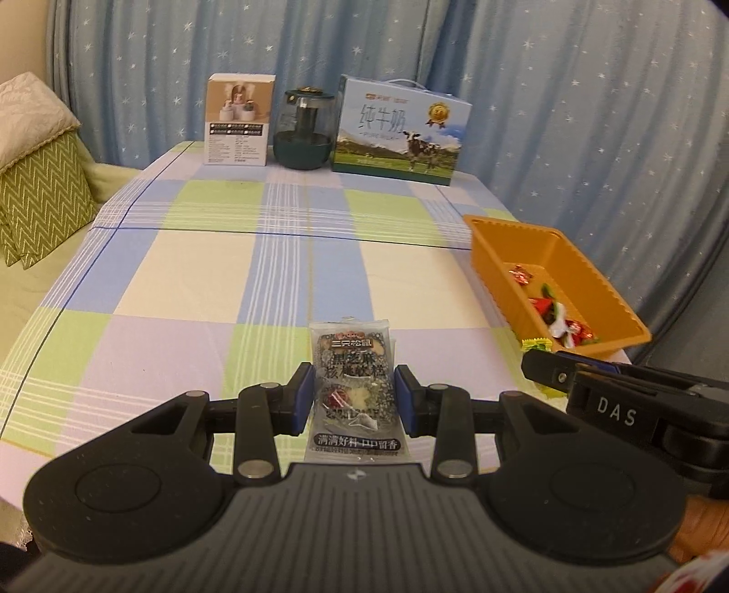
Tell me how far it is between the blue star-print curtain at column 569, row 91 and the counter at column 191, row 278. I need it in cm.
approximately 101.3 centimeters
Kindly provide the distance between the dark snack packet at column 352, row 392 and pixel column 107, row 101. I need it in cm.
approximately 149.3 centimeters
From where this photo was taken, how far away is the white product box at column 239, row 121? I need it in cm.
approximately 59.7 centimeters
Estimate how far from the lens the counter at column 191, row 278 is. I need it in cm.
approximately 37.6 centimeters
Guess how far the milk carton case at column 401, row 130 is from the lens. I need it in cm.
approximately 66.1 centimeters
What is the distance between the camera and the blue star-print curtain at column 569, row 91? I need it in cm.
approximately 69.8 centimeters
Less than 30 centimeters between the lens and the dark snack packet at column 352, row 392? Reply YES or NO.
YES
